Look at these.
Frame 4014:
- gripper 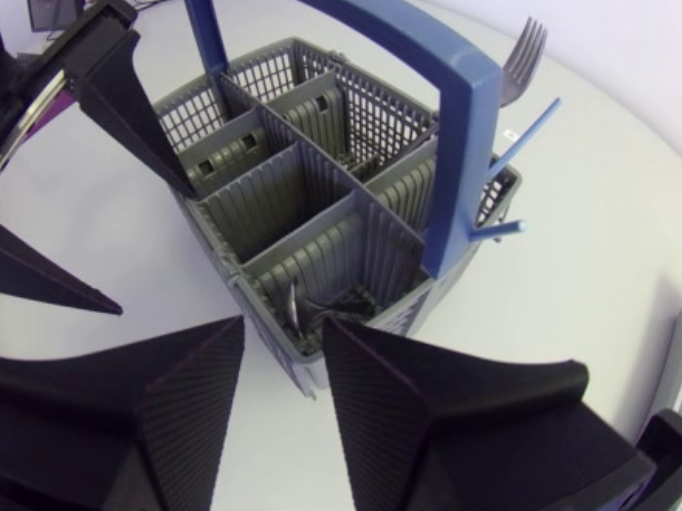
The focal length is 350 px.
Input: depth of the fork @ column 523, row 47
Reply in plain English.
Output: The z-distance from the camera to the fork @ column 523, row 47 is 0.150 meters.
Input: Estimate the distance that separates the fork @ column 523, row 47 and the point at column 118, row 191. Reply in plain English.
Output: The distance separating the fork @ column 523, row 47 and the point at column 118, row 191 is roughly 0.403 meters.
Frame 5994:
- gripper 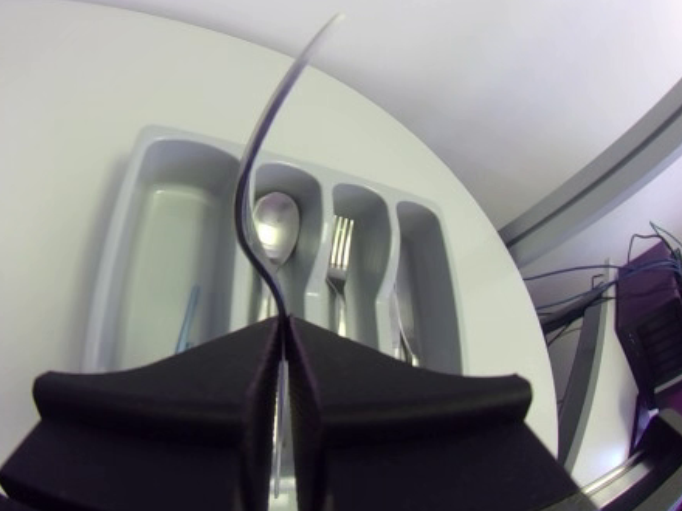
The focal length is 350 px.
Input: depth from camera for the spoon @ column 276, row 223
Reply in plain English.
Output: Measured from the camera, the spoon @ column 276, row 223 is 0.281 meters away.
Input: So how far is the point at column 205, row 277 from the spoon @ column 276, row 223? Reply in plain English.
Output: The distance of the point at column 205, row 277 from the spoon @ column 276, row 223 is about 0.072 meters.
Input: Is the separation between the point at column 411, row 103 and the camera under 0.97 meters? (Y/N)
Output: Y
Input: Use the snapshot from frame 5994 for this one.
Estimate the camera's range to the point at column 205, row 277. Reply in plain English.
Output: Measured from the camera, the point at column 205, row 277 is 0.255 meters away.
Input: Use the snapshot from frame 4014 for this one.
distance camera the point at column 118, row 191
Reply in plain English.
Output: The distance from the camera to the point at column 118, row 191 is 0.337 meters.
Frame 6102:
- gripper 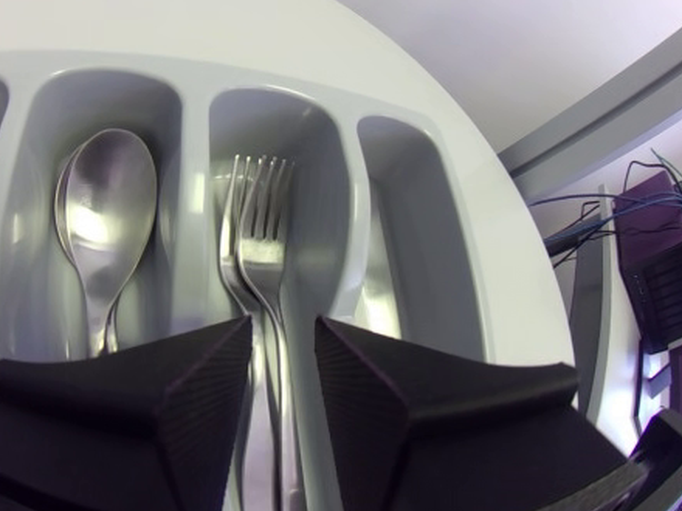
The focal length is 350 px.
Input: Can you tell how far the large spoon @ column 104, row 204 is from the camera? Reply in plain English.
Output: Along the camera's viewing axis, the large spoon @ column 104, row 204 is 0.109 meters out.
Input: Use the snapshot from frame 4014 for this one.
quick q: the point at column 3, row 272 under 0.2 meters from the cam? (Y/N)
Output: Y
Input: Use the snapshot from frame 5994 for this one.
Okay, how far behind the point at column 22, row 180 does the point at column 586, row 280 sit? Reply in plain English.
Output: The distance from the camera to the point at column 586, row 280 exceeds that to the point at column 22, row 180 by 0.695 meters.
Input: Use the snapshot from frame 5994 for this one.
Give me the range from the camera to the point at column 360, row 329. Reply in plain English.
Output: The picture puts the point at column 360, row 329 at a depth of 0.297 meters.
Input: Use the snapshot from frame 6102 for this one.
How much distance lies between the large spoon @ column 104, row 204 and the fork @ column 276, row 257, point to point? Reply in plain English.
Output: The 3D distance between the large spoon @ column 104, row 204 and the fork @ column 276, row 257 comes to 0.080 meters.
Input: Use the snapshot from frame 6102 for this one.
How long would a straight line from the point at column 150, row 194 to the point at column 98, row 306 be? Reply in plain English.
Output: From the point at column 150, row 194 to the point at column 98, row 306 it is 0.050 meters.
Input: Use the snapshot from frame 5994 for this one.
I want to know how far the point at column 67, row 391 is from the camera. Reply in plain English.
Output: The distance from the camera to the point at column 67, row 391 comes out to 0.034 meters.
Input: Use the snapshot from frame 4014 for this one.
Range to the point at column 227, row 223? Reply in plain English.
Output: By my estimate, the point at column 227, row 223 is 0.204 meters from the camera.
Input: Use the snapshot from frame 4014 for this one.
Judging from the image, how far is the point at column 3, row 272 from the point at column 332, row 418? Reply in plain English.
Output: The estimated distance from the point at column 332, row 418 to the point at column 3, row 272 is 0.211 meters.
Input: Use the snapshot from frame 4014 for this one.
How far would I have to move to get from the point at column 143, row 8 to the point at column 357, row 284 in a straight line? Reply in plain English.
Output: The vector from the point at column 143, row 8 to the point at column 357, row 284 has a length of 0.991 meters.
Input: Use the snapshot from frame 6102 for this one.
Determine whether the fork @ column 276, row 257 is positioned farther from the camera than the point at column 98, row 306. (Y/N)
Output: Y
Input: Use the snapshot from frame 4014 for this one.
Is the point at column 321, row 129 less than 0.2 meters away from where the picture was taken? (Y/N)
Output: N
